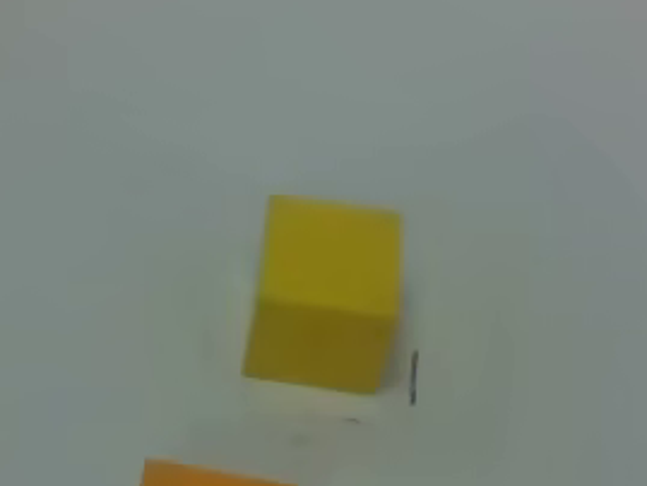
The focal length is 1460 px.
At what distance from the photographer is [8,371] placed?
42.1 centimetres

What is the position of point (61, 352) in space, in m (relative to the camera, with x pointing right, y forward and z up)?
(-0.078, 0.429, -0.032)

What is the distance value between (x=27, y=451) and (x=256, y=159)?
0.465 ft

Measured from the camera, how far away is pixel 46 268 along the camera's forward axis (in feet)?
1.478

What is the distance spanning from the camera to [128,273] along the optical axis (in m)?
0.455

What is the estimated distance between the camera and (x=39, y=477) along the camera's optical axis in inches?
15.70

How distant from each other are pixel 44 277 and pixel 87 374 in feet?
0.128

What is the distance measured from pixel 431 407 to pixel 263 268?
2.79 inches

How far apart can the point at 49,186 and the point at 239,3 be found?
0.120 m

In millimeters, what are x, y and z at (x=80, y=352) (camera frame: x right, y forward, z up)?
(-72, 431, -32)

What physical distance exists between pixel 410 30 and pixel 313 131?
0.071 m

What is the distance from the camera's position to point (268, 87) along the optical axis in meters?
0.524

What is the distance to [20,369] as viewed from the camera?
0.423m

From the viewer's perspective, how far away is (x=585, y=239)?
500 mm

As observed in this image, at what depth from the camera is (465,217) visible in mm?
497

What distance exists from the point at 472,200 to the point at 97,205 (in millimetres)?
127

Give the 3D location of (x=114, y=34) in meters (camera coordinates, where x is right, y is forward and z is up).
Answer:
(-0.075, 0.529, 0.074)

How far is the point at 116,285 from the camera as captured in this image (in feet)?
1.479
